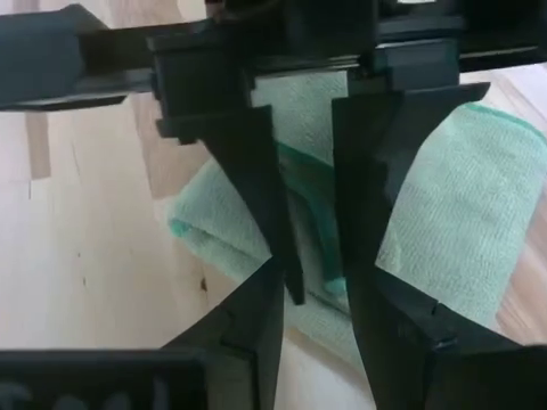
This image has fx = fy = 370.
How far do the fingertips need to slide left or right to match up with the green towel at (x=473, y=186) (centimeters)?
Best guess: 9.7 cm to the right.
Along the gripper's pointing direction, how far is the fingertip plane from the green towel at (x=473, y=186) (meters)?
Approximately 0.101 m.
